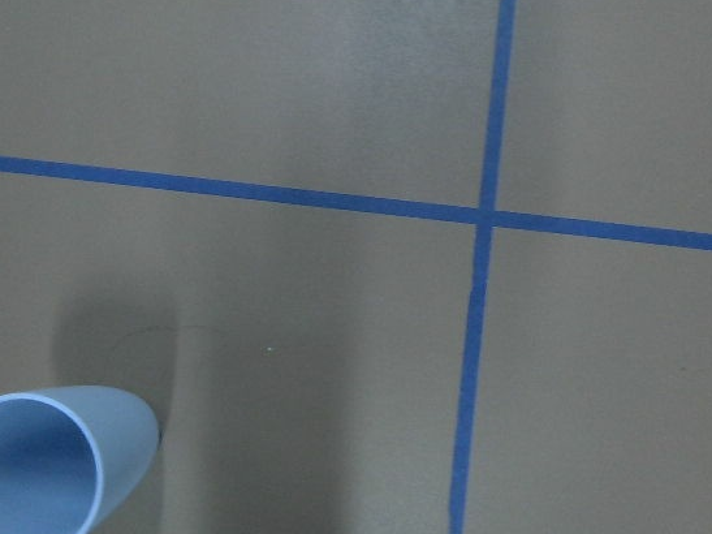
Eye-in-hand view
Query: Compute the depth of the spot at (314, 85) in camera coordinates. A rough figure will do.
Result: The spot at (314, 85) has a depth from the camera of 39 cm.
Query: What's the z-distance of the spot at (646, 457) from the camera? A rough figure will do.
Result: The distance between the lens and the spot at (646, 457) is 36 cm.
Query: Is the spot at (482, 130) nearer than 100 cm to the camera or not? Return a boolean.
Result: true
